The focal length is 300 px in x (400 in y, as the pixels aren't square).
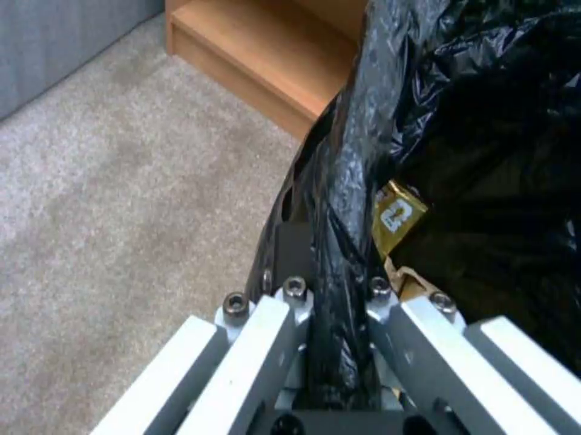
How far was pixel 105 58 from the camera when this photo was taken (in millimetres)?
551

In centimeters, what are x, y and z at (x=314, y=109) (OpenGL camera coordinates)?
(4.6, 14.9, -54.8)

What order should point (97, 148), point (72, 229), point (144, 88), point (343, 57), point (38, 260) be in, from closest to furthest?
point (38, 260) → point (72, 229) → point (97, 148) → point (144, 88) → point (343, 57)

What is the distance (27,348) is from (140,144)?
261mm

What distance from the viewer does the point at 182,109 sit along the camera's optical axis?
55.0 cm

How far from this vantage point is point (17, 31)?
39.5 centimetres

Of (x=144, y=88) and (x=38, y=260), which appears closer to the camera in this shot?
(x=38, y=260)

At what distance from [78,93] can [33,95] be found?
59 millimetres

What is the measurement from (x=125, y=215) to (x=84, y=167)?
0.295 ft

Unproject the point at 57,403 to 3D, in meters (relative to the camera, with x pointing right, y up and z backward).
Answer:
(-0.239, -0.144, -0.303)

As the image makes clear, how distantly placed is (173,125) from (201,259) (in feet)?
0.69

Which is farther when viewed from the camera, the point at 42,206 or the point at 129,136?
the point at 129,136

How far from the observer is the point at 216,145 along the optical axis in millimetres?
533

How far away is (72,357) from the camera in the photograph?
0.33 meters

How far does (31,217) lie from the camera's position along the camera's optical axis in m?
0.38

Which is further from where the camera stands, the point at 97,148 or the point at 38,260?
the point at 97,148

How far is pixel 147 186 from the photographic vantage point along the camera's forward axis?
45.2 cm

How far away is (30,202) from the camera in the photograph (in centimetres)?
38.9

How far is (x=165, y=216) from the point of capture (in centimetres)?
43.8

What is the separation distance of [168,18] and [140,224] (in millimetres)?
338

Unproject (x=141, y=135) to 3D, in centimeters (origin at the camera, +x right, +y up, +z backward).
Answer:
(-24.8, 10.2, -49.4)

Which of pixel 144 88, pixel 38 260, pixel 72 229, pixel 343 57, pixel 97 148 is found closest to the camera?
pixel 38 260

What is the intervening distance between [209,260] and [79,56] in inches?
14.37
